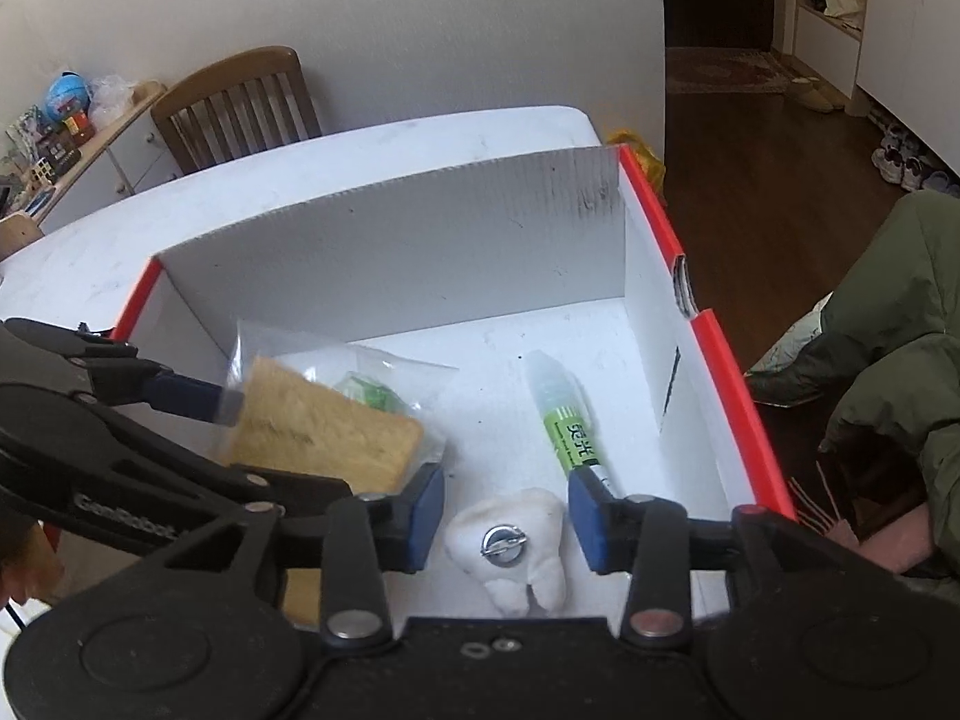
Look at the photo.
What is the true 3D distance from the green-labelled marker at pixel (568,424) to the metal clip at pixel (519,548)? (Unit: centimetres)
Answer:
Estimated: 6.9 centimetres.
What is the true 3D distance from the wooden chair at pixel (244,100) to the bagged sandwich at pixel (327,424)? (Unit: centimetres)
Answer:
Estimated: 125.9 centimetres.
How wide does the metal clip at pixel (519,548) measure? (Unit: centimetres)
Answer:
1.8 centimetres
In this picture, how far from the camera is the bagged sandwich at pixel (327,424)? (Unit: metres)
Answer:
It's about 0.207 metres away.
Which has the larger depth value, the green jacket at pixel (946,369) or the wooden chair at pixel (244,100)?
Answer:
The wooden chair, by depth.
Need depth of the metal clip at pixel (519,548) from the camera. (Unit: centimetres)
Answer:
20.6 centimetres or so.
